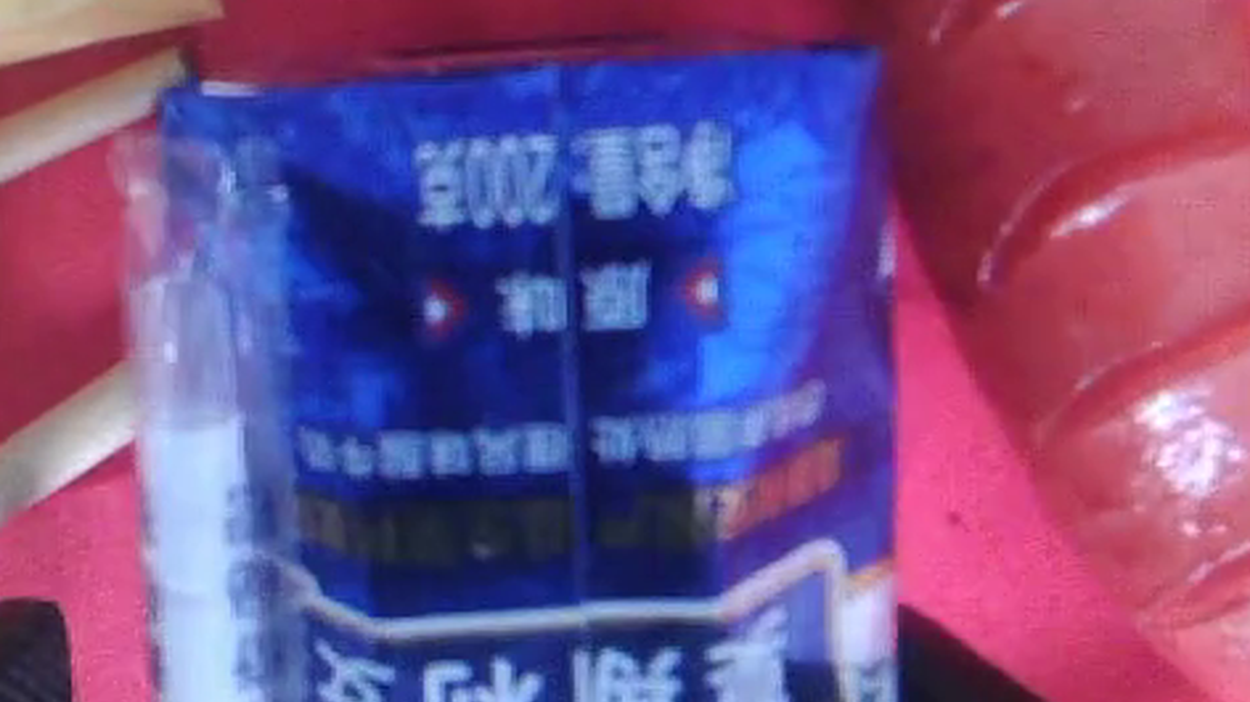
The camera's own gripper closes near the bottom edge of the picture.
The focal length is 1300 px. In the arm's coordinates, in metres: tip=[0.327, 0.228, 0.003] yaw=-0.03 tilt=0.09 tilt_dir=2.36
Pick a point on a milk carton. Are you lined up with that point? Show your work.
Milk carton: at (536, 547)
Spot straight below the gripper: (464, 698)
Offset right in the image ~ 0.004 m
Offset up in the image ~ 0.032 m
Image right, in the arm's axes = (cos(yaw), sin(yaw)) = (cos(-0.03), sin(-0.03)) = (1.000, -0.030)
Image up, in the arm's axes = (-sin(yaw), cos(yaw)) = (0.030, 1.000)
Move = offset right * image right + offset up * image up = 0.004 * (1.000, -0.030) + 0.032 * (0.030, 1.000) = (0.005, 0.032) m
Target = tip + move = (0.327, 0.228) + (0.005, 0.032) = (0.332, 0.260) m
Length of the move = sqrt(0.005**2 + 0.032**2) = 0.032 m
Lined up (within 0.02 m)? 0.032 >= 0.02, so no
